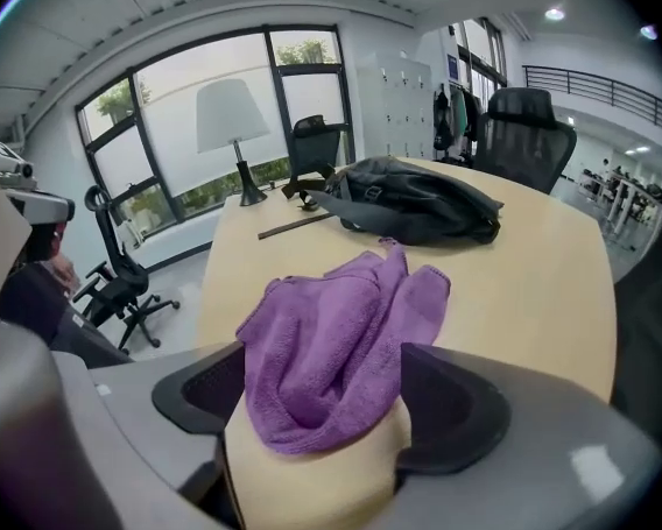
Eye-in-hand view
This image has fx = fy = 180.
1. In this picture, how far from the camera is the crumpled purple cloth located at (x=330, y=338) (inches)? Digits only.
4
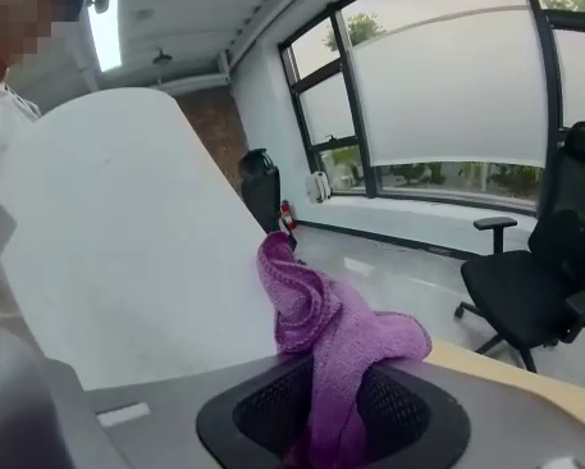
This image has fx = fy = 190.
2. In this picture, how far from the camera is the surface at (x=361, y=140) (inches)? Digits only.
74
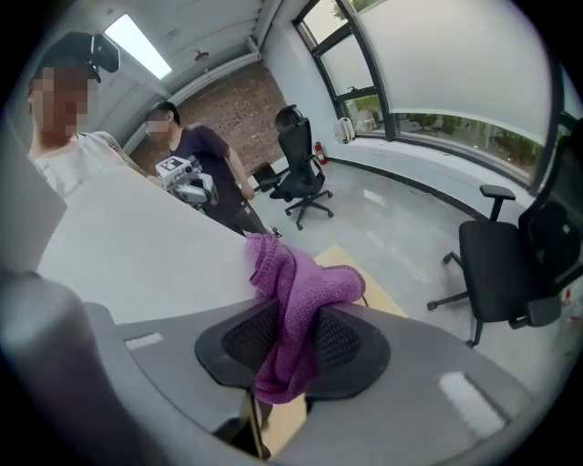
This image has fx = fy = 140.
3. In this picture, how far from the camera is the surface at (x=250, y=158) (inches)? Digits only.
108
